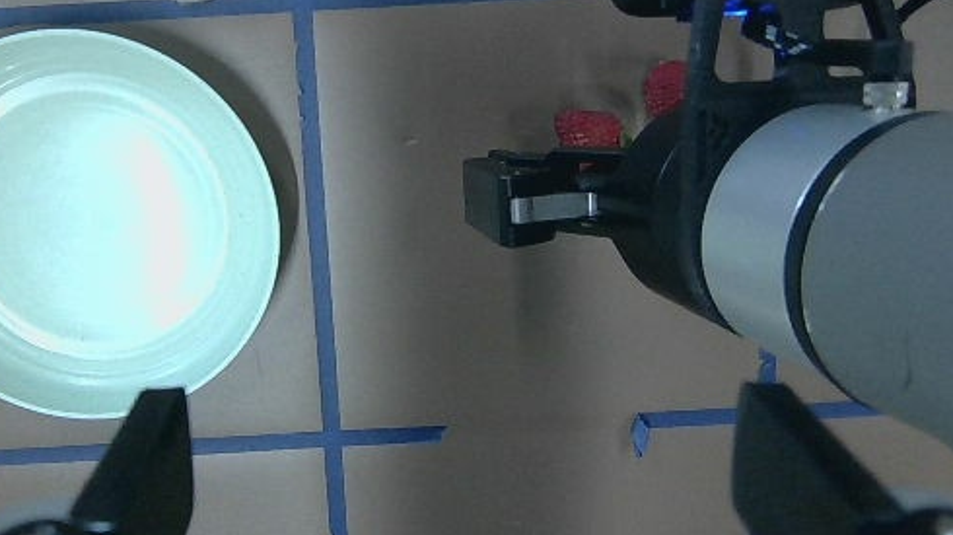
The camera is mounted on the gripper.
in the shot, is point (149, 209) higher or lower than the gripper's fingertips Higher.
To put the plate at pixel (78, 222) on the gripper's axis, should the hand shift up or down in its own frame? Down.
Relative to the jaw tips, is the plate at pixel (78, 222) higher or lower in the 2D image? Higher.
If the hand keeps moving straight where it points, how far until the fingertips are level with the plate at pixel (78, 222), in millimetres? 303 millimetres.
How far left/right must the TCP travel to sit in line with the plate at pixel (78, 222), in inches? Left by 7.1 inches.
